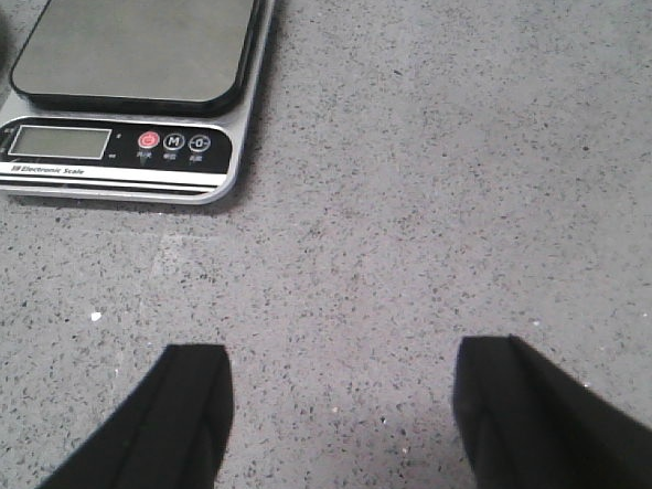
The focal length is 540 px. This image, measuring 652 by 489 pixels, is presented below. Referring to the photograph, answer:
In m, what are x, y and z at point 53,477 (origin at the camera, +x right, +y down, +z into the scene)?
(-0.035, 0.030, 0.071)

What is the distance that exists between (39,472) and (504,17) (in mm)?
393

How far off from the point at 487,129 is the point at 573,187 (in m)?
0.062

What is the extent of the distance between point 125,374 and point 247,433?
2.64 inches

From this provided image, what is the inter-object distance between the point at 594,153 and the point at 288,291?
200 mm

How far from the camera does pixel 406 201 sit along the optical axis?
0.311m

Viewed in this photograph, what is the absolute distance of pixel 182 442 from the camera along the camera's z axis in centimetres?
7.9

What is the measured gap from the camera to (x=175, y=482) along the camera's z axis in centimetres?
7.2

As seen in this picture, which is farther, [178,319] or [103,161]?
[103,161]

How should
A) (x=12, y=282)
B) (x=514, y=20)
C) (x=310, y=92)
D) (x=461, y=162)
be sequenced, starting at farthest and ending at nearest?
(x=514, y=20)
(x=310, y=92)
(x=461, y=162)
(x=12, y=282)

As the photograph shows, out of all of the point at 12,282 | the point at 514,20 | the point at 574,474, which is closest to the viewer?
the point at 574,474

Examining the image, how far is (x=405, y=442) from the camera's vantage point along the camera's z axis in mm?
246

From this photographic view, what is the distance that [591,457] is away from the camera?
0.243ft

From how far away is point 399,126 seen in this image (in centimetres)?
33.9

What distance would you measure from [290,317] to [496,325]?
0.103 metres

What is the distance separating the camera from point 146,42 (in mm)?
331

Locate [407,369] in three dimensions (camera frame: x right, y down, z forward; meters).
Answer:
(0.039, 0.060, 0.262)

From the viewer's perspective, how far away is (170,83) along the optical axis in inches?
12.34

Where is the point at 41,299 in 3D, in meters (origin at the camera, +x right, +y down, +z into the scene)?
(-0.148, 0.029, 0.287)

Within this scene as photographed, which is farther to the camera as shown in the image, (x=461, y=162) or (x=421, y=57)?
(x=421, y=57)

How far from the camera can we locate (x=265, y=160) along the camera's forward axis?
32.7cm

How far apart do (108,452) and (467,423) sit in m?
0.063

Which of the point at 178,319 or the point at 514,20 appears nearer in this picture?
the point at 178,319
